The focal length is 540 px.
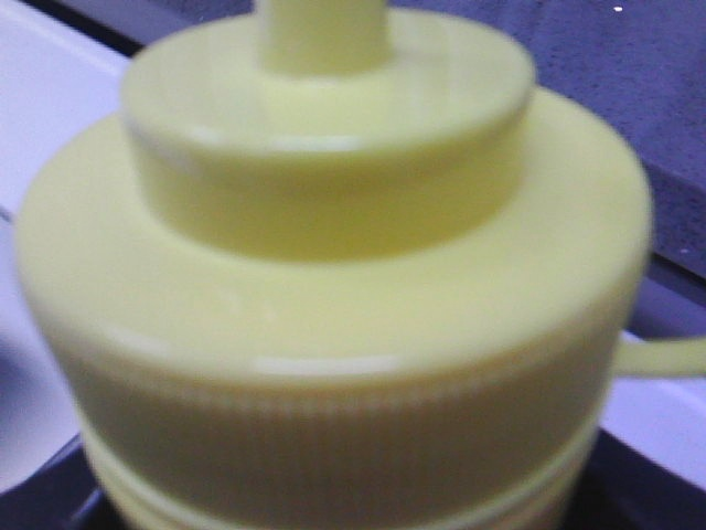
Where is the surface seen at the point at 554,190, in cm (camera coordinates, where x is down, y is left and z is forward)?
(-0.8, -2.8, 7.5)

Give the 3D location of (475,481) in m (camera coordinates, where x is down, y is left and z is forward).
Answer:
(0.026, -0.014, 0.062)

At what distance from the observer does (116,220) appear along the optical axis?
6.7 centimetres

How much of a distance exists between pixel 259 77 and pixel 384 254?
27 millimetres

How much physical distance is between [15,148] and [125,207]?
27.9cm

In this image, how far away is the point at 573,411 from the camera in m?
0.066

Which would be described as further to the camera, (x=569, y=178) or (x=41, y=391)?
(x=41, y=391)

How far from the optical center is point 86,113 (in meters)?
0.327

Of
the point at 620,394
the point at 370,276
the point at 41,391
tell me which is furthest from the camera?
the point at 620,394

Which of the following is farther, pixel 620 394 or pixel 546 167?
pixel 620 394

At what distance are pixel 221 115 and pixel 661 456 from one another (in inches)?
10.46

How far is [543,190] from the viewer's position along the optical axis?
0.074m

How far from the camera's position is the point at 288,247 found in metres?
0.061

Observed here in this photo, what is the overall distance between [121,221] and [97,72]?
338 millimetres

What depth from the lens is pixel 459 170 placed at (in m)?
0.064

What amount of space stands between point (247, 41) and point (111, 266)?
3.6 cm

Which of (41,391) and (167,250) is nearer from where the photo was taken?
(167,250)

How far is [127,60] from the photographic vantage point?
1.212 ft

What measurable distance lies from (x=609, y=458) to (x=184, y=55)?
78 millimetres

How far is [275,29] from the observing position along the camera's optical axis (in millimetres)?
67

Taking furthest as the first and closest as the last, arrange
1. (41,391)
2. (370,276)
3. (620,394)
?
(620,394) → (41,391) → (370,276)

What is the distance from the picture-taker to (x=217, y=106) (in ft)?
0.213

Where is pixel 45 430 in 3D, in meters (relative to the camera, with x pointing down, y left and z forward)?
(0.055, 0.094, 0.170)
